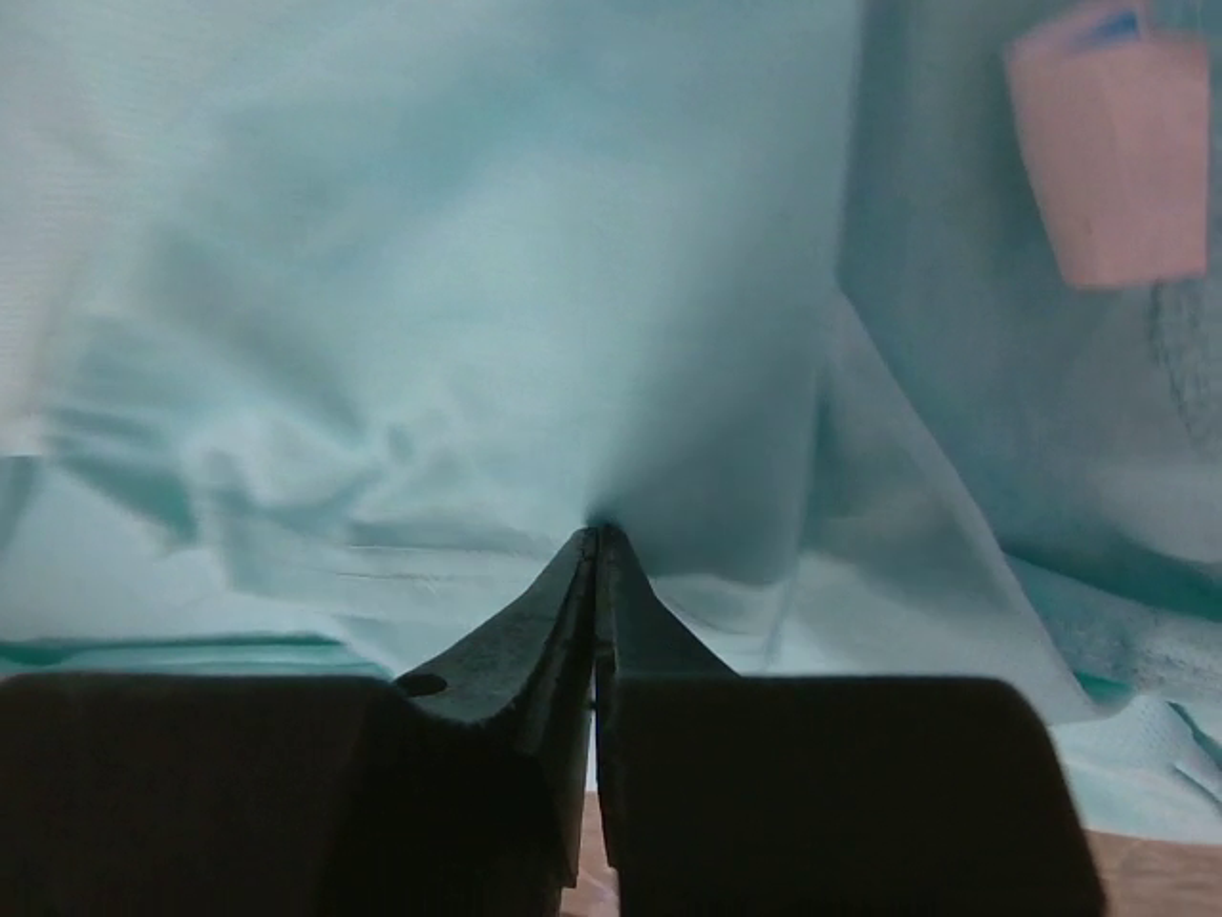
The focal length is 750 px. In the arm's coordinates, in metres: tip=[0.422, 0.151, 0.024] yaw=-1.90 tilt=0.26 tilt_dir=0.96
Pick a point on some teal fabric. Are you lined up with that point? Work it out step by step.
Teal fabric: pixel (447, 285)
Going straight down, the gripper lands at: (608, 522)
Gap right in the picture ≈ -0.027 m
Gap up in the picture ≈ 0.051 m
Picture right, in the arm's axes = (cos(yaw), sin(yaw)) = (cos(-1.90), sin(-1.90)) = (-0.323, -0.946)
Picture up, in the arm's axes = (-sin(yaw), cos(yaw)) = (0.946, -0.323)
Move = gap right × picture right + gap up × picture up = -0.027 × (-0.323, -0.946) + 0.051 × (0.946, -0.323) = (0.057, 0.009) m
New position = tip + move = (0.422, 0.151) + (0.057, 0.009) = (0.479, 0.160) m
Distance to move = √(0.057² + 0.009²) = 0.058 m
Lined up (within 0.02 m)? 0.058 ≥ 0.02, so no
